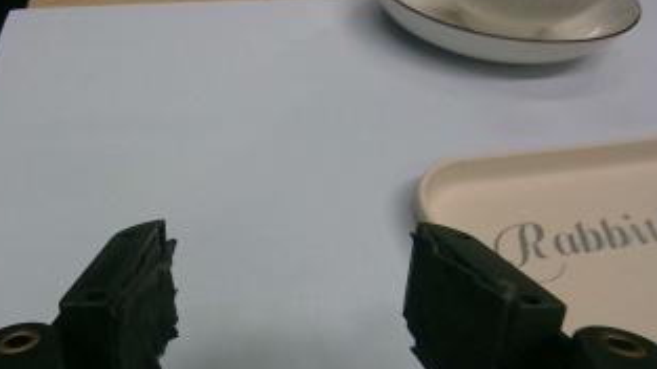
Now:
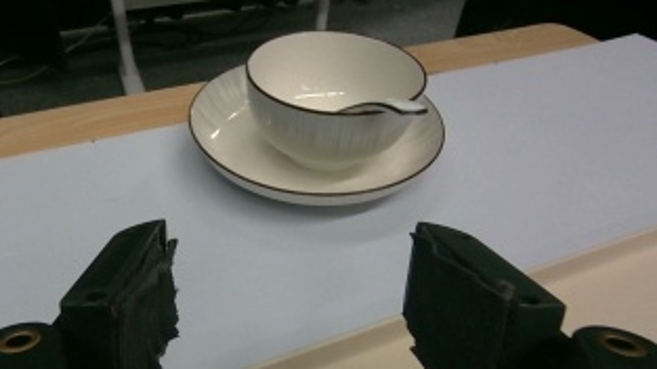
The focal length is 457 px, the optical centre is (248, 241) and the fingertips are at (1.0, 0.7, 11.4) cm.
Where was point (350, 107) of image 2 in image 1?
out of view
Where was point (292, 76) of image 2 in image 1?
out of view
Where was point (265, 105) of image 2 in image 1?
out of view
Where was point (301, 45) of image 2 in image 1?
out of view
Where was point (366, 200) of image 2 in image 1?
[556, 58]
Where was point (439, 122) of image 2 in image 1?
out of view
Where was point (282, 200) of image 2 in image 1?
[465, 54]
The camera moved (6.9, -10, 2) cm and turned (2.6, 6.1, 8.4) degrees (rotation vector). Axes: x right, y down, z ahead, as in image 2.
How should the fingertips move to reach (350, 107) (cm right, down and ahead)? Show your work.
In image 1: out of view, so can't triangulate
Depth ≈ 26.4 cm
Right of the camera = (x − centre x) × depth / focal length = (350 − 248) × 26.4 / 457 = 5.9 cm
Down from the camera = (y − centre y) × depth / focal length = (107 − 241) × 26.4 / 457 = -7.7 cm
Offset = (right, down, depth) − fingertips = (5.9, -7.7, 26.4) − (1.0, 0.7, 11.4) = (4.9, -8.4, 15.0) cm
Is that point where the fingertips would close? no
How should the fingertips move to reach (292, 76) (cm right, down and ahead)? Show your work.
In image 1: out of view, so can't triangulate
Depth ≈ 33.2 cm
Right of the camera ≈ 3.3 cm
Down from the camera ≈ -12.1 cm
Offset = (right, down, depth) − fingertips = (3.3, -12.1, 33.2) − (1.0, 0.7, 11.4) = (2.3, -12.8, 21.8) cm
Is that point where the fingertips would close? no
